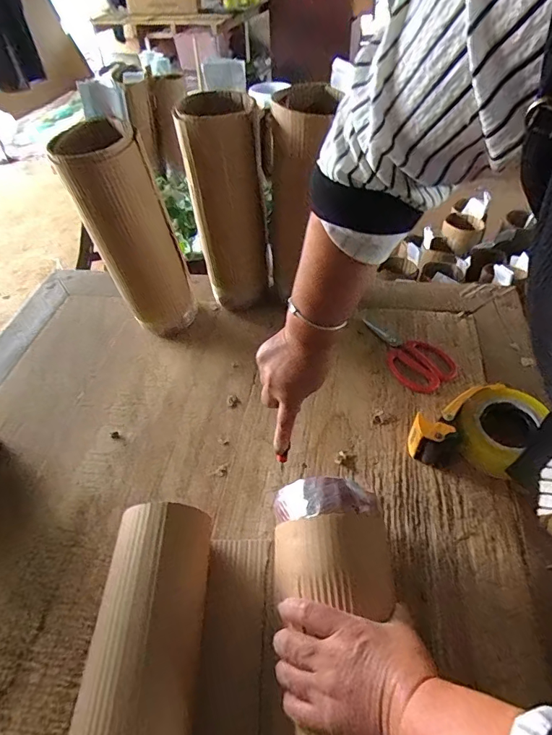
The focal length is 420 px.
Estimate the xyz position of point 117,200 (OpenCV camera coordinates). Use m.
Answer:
(-0.216, -0.227, 0.577)

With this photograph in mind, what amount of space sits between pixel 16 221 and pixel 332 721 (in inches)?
100.41

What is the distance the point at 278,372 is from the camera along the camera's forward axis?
0.49 metres

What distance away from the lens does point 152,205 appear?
2.037 feet

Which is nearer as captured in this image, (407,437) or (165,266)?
(407,437)

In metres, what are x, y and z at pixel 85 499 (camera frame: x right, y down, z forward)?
(-0.256, 0.179, 0.572)

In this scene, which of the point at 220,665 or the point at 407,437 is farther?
the point at 407,437

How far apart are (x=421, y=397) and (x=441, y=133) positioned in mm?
444

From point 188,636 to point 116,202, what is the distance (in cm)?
52.7

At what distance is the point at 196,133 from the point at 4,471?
0.53 m

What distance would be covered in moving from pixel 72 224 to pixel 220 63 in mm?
1885

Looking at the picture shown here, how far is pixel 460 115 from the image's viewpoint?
0.25 m

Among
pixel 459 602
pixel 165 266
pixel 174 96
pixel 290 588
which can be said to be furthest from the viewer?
pixel 174 96

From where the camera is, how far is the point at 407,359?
69.9 centimetres

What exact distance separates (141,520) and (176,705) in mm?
163

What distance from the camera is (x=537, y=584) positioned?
473 millimetres

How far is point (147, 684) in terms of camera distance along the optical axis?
13.97 inches

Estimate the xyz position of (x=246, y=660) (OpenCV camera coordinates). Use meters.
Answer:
(-0.031, 0.305, 0.440)

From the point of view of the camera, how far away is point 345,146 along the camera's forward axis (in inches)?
13.28

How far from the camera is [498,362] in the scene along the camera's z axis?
684 millimetres

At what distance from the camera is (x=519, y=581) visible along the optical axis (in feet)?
1.56

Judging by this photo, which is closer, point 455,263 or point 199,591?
point 199,591

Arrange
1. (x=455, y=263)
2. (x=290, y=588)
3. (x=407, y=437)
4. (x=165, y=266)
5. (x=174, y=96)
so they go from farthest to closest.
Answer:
(x=174, y=96) → (x=455, y=263) → (x=165, y=266) → (x=407, y=437) → (x=290, y=588)
